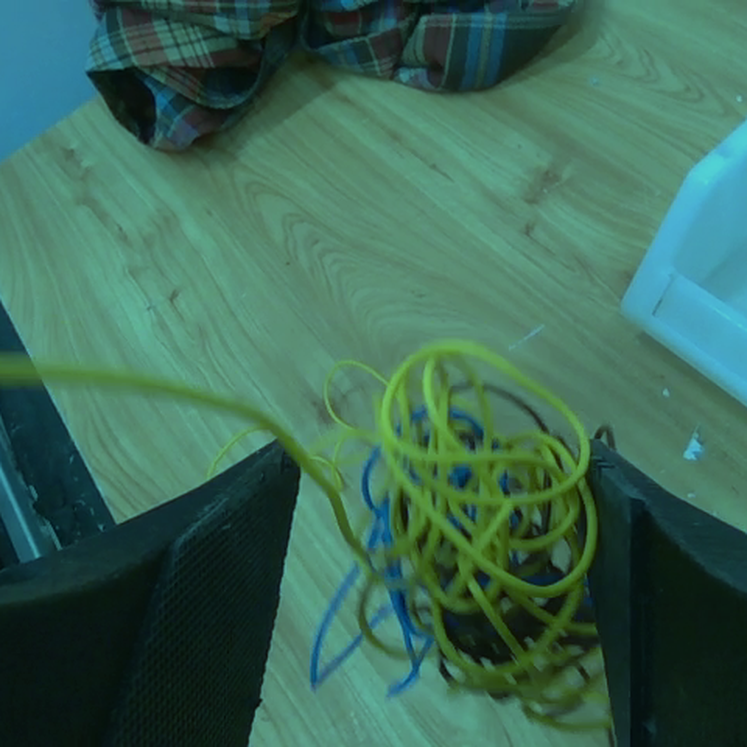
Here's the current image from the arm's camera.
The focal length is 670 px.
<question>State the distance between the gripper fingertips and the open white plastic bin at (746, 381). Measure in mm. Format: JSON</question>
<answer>{"result_mm": 162}</answer>
